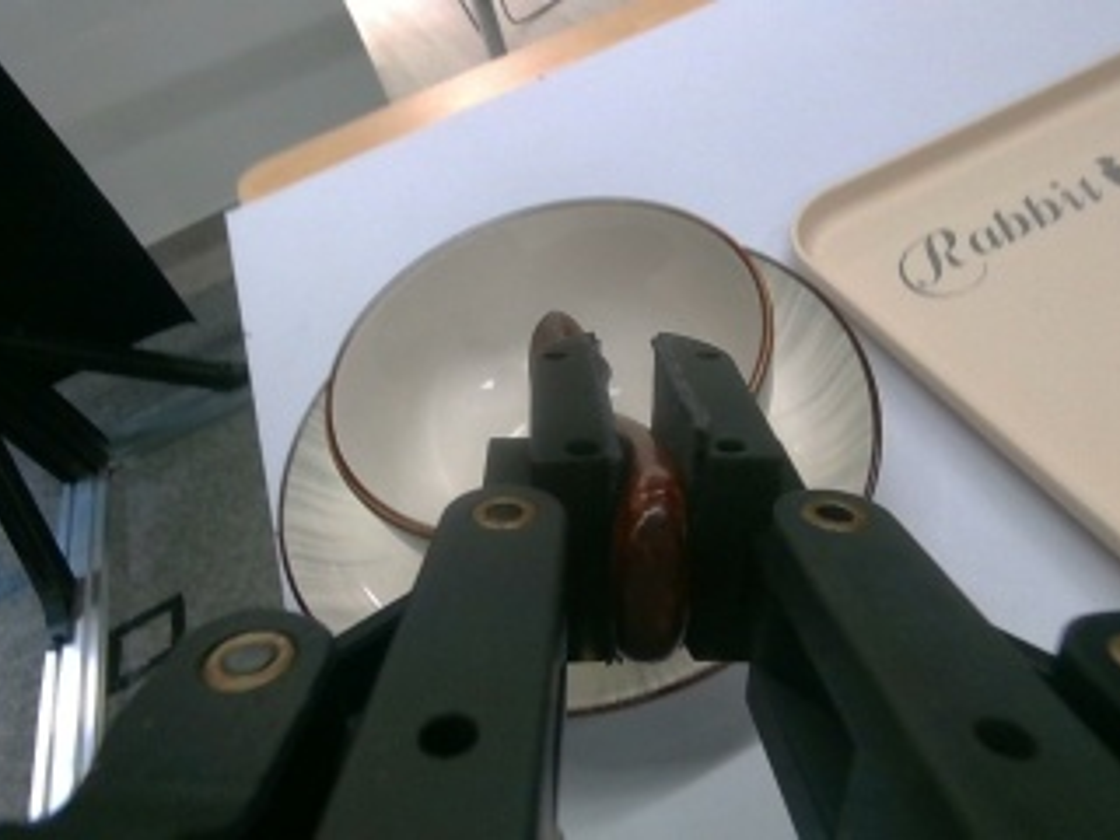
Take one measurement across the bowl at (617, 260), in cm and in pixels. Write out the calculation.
Real span ≈ 11.6 cm
Edge pixels: (331, 435), (742, 249)
Span in the image = √((742 − 331)² + (435 − 249)²) = 451 px
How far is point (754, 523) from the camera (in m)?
0.086
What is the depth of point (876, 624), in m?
0.062
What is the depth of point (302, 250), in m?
0.386
